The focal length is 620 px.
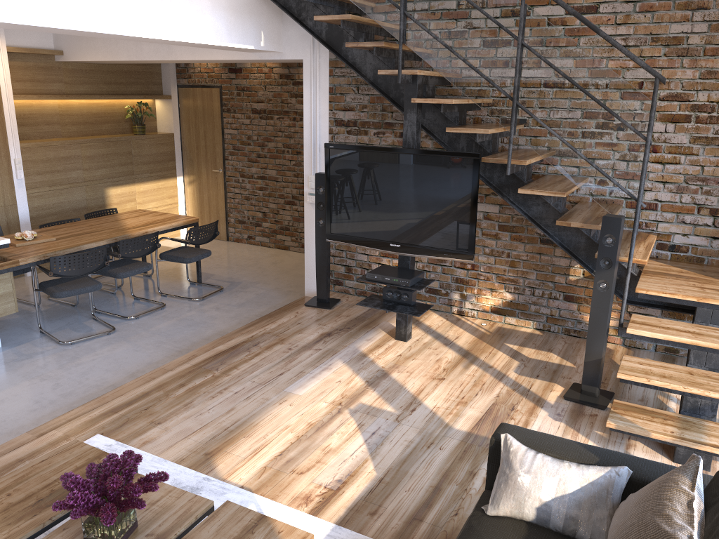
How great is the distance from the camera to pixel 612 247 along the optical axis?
12.2ft

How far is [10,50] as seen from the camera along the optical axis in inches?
258

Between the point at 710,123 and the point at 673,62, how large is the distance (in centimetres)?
49

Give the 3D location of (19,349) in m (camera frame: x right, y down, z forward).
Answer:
(-2.81, 0.58, 5.14)

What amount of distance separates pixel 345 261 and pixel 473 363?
6.17 feet

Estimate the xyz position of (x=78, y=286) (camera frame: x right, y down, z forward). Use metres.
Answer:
(-2.42, 0.07, 5.35)

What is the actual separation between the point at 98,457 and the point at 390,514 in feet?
4.37

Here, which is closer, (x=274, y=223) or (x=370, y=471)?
(x=370, y=471)

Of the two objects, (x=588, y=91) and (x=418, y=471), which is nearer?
(x=418, y=471)

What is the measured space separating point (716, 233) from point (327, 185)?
2.82 meters

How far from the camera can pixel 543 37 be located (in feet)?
12.3

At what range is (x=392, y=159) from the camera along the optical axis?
4.41 meters

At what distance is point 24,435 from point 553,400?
128 inches

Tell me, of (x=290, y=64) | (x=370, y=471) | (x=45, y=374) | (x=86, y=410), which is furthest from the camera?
(x=290, y=64)

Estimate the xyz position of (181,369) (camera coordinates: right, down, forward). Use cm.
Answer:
(-125, 63, 436)

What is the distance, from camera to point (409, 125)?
4.45 meters

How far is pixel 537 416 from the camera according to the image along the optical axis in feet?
12.5

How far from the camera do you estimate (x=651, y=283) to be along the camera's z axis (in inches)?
158

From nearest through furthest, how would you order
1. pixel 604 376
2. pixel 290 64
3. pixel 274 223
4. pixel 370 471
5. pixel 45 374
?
pixel 370 471, pixel 604 376, pixel 45 374, pixel 290 64, pixel 274 223

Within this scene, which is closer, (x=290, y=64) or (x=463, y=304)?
(x=463, y=304)

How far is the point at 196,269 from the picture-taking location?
689 cm

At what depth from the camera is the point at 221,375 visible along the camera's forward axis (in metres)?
4.28

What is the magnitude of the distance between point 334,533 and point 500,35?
3018 mm
